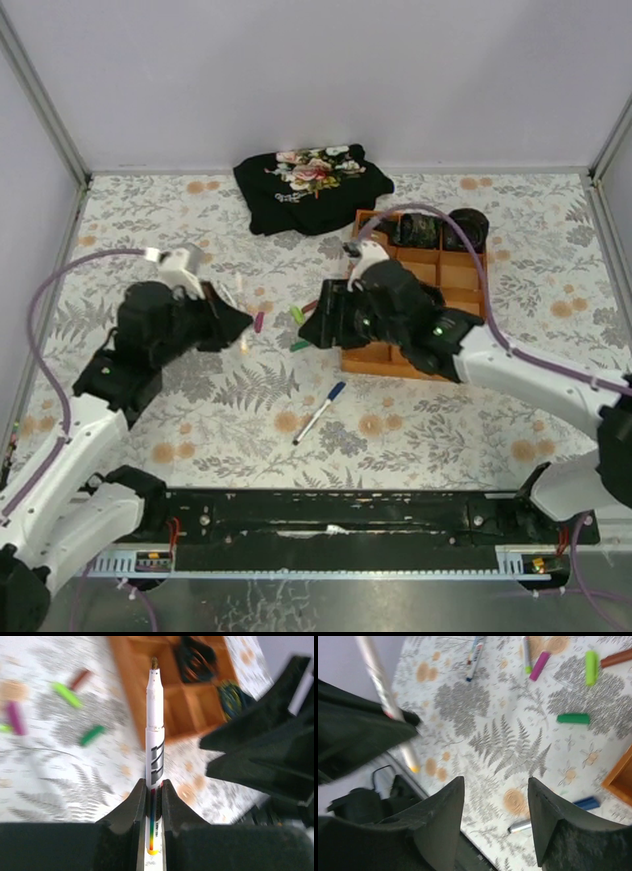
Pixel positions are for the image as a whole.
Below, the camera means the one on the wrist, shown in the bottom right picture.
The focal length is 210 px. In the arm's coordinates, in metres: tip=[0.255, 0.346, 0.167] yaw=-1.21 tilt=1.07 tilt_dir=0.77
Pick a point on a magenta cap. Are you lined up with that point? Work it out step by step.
Magenta cap: pixel (540, 665)
Where the gripper would land if it went straight down: (570, 774)
Error right in the picture ≈ -0.036 m
Error up in the picture ≈ 0.156 m
Picture right, in the arm's axes = (cos(yaw), sin(yaw)) = (cos(-1.21), sin(-1.21)) = (0.353, -0.936)
Picture up, in the arm's axes = (-sin(yaw), cos(yaw)) = (0.936, 0.353)
Move = error right × picture right + error up × picture up = -0.036 × (0.353, -0.936) + 0.156 × (0.936, 0.353) = (0.133, 0.089) m
New position = tip + move = (0.255, 0.346) + (0.133, 0.089) = (0.388, 0.435) m
Length of the move = √(0.133² + 0.089²) = 0.160 m
Lined up (within 0.02 m)? 0.160 ≥ 0.02, so no
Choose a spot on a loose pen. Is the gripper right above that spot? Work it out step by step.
Loose pen: pixel (526, 653)
Where the gripper would land if it went straight down: (570, 774)
Error right in the picture ≈ -0.058 m
Error up in the picture ≈ 0.180 m
Picture right, in the arm's axes = (cos(yaw), sin(yaw)) = (cos(-1.21), sin(-1.21)) = (0.353, -0.936)
Picture up, in the arm's axes = (-sin(yaw), cos(yaw)) = (0.936, 0.353)
Move = error right × picture right + error up × picture up = -0.058 × (0.353, -0.936) + 0.180 × (0.936, 0.353) = (0.148, 0.118) m
New position = tip + move = (0.255, 0.346) + (0.148, 0.118) = (0.403, 0.464) m
Length of the move = √(0.148² + 0.118²) = 0.189 m
Lined up (within 0.02 m)? 0.189 ≥ 0.02, so no
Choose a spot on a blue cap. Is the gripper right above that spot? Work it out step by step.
Blue cap: pixel (587, 803)
Where the gripper would land if it went straight down: (570, 774)
Error right in the picture ≈ 0.022 m
Error up in the picture ≈ -0.035 m
Picture right, in the arm's axes = (cos(yaw), sin(yaw)) = (cos(-1.21), sin(-1.21)) = (0.353, -0.936)
Picture up, in the arm's axes = (-sin(yaw), cos(yaw)) = (0.936, 0.353)
Move = error right × picture right + error up × picture up = 0.022 × (0.353, -0.936) + (-0.035) × (0.936, 0.353) = (-0.025, -0.033) m
New position = tip + move = (0.255, 0.346) + (-0.025, -0.033) = (0.230, 0.313) m
Length of the move = √((-0.025)² + (-0.033)²) = 0.041 m
Lined up (within 0.02 m)? 0.041 ≥ 0.02, so no
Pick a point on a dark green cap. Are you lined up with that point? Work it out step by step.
Dark green cap: pixel (573, 718)
Where the gripper would land if it went straight down: (570, 774)
Error right in the picture ≈ 0.009 m
Error up in the picture ≈ 0.071 m
Picture right, in the arm's axes = (cos(yaw), sin(yaw)) = (cos(-1.21), sin(-1.21)) = (0.353, -0.936)
Picture up, in the arm's axes = (-sin(yaw), cos(yaw)) = (0.936, 0.353)
Move = error right × picture right + error up × picture up = 0.009 × (0.353, -0.936) + 0.071 × (0.936, 0.353) = (0.070, 0.017) m
New position = tip + move = (0.255, 0.346) + (0.070, 0.017) = (0.325, 0.363) m
Length of the move = √(0.070² + 0.017²) = 0.072 m
Lined up (within 0.02 m)? 0.072 ≥ 0.02, so no
